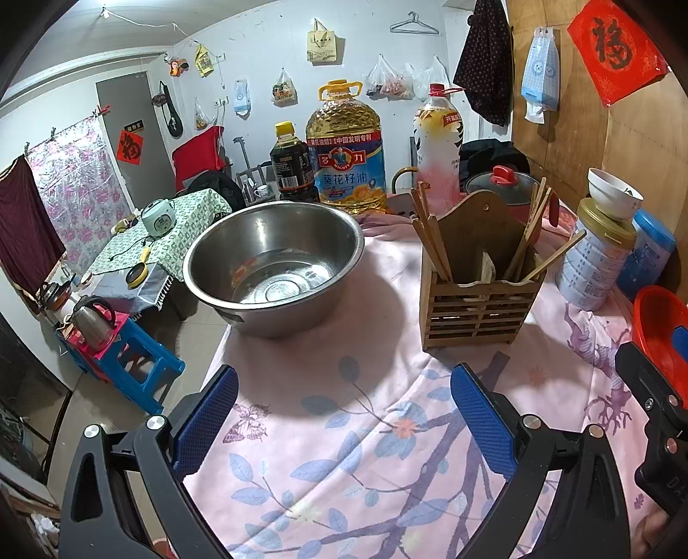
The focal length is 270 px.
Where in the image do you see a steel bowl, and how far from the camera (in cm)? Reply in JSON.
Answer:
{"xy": [275, 267], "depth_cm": 48.9}

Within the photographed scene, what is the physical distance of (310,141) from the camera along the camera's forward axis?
0.49 metres

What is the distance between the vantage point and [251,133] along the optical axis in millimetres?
2192

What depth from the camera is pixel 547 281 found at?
0.40 metres

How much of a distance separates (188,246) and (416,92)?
219.5cm

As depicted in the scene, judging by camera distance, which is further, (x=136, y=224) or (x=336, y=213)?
(x=136, y=224)

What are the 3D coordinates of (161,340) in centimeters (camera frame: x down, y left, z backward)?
(31.1, 119.2, -140.1)

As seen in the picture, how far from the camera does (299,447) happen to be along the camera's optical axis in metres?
0.27

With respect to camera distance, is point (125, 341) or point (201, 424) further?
point (125, 341)

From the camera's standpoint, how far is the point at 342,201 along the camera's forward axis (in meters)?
0.56

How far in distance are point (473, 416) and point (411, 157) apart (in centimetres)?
265.7

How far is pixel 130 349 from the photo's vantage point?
130.8 centimetres

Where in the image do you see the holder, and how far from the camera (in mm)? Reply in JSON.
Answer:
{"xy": [477, 288], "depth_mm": 262}

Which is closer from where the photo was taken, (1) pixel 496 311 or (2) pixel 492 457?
(2) pixel 492 457

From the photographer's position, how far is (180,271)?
135.8 cm

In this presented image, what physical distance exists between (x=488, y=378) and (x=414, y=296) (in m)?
0.18

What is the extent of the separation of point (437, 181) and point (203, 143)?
2.58 metres

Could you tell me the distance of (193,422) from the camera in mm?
74

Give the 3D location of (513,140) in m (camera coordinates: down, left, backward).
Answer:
(-0.725, -0.802, -0.917)
